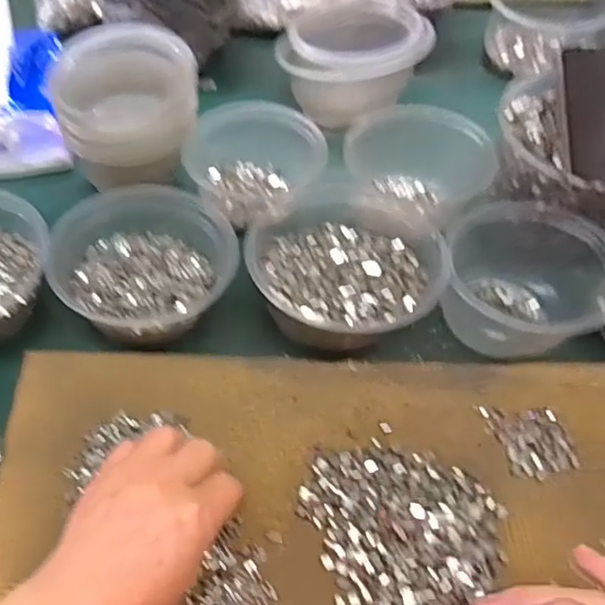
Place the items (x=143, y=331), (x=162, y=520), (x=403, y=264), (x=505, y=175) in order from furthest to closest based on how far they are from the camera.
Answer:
(x=505, y=175)
(x=403, y=264)
(x=143, y=331)
(x=162, y=520)

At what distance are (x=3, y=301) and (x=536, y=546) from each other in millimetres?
385

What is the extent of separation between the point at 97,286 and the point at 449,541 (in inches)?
11.27

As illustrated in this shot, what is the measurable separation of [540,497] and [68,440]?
307 millimetres

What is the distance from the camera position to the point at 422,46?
59.4cm

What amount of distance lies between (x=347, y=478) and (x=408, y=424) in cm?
6.6

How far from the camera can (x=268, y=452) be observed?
1.242 feet

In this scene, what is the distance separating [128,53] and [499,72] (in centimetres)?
38.2

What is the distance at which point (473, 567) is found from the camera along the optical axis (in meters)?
0.342

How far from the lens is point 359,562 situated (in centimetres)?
33.3

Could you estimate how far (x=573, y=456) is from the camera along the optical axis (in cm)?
40.8

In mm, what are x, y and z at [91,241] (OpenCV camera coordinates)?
(-166, -45, 436)

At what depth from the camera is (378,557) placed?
1.103 feet

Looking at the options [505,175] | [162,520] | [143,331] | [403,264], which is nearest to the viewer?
[162,520]

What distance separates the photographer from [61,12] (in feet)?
2.181

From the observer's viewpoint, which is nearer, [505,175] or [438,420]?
[438,420]

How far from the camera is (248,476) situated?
0.365 metres

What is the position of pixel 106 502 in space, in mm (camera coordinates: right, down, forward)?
(-99, 103, 266)

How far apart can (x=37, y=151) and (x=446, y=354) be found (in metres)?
0.400

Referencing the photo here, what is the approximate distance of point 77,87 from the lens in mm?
479

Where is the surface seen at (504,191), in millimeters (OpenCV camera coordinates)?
(145, -76, 520)

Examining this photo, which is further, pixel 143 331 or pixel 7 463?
pixel 143 331

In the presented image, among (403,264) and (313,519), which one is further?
(403,264)
